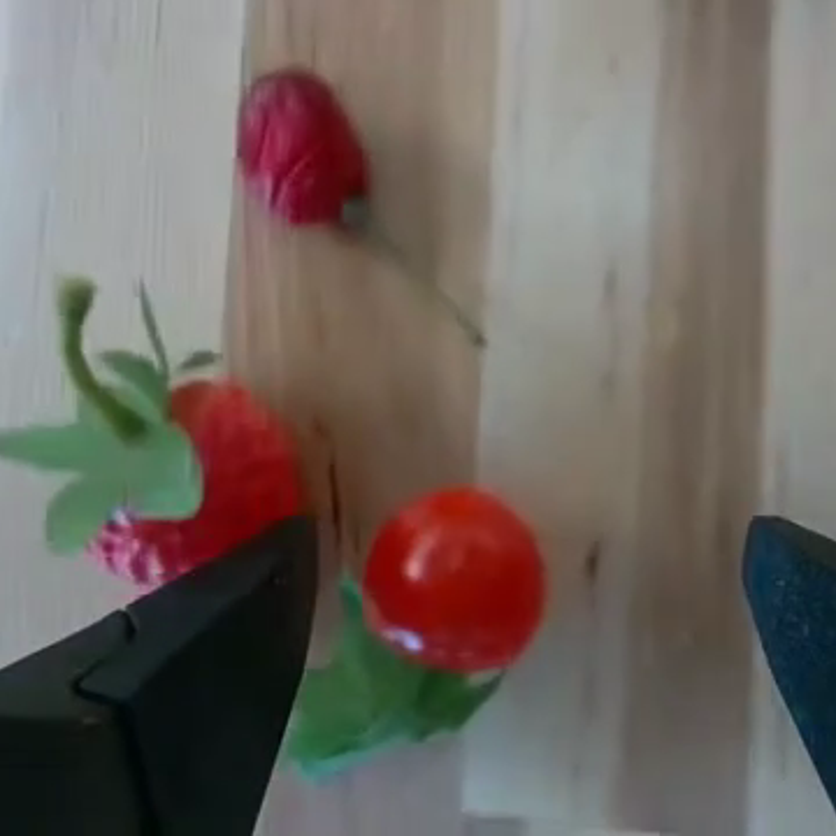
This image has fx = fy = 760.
Input: If I exchange the positions of the small red tomato at pixel (453,577) and the strawberry at pixel (196,484), which way does the small red tomato at pixel (453,577) travel in this photo, right or left?
A. left B. right
Output: A. left
Input: If the arm adds an item to the left end of the row formed by the small red tomato at pixel (453,577) and the strawberry at pixel (196,484), which one does it go next to, the small red tomato at pixel (453,577) or the strawberry at pixel (196,484)?
A. the small red tomato B. the strawberry
Output: B. the strawberry
